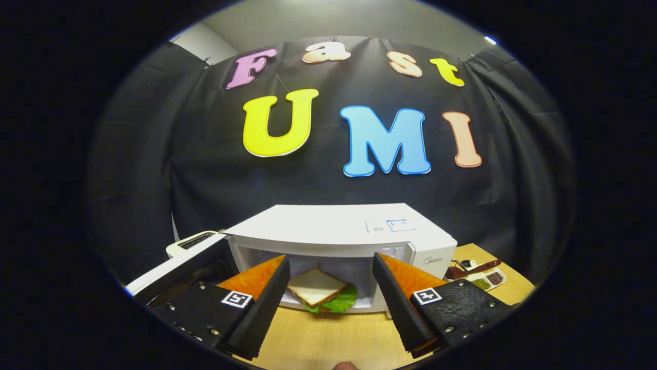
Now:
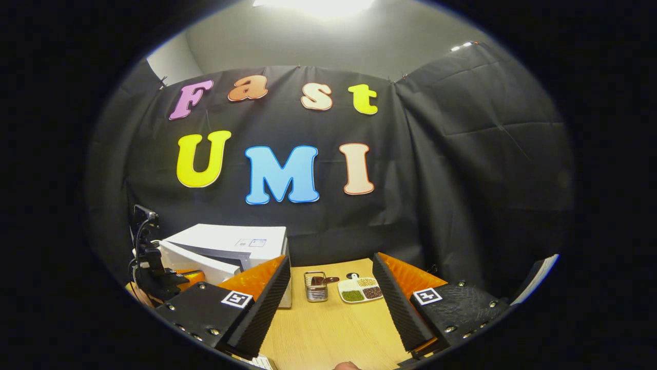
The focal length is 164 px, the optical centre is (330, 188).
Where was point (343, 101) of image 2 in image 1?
[430, 71]
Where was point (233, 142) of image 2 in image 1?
[321, 102]
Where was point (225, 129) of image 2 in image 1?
[309, 88]
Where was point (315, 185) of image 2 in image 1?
[426, 153]
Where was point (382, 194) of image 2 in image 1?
[488, 169]
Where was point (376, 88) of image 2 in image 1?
[453, 63]
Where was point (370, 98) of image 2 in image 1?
[453, 72]
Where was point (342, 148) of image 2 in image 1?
[445, 115]
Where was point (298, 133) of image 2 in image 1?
[396, 97]
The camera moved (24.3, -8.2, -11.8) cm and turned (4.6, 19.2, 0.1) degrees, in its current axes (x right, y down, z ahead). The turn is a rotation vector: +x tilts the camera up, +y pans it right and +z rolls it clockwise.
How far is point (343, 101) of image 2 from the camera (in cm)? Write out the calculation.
Same point in image 1: (430, 71)
Lens distortion: too large to triangulate
Depth by eye ≈ 82.6 cm
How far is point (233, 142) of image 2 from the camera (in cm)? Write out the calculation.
Same point in image 1: (321, 102)
Lens distortion: too large to triangulate
Depth by eye ≈ 65.7 cm
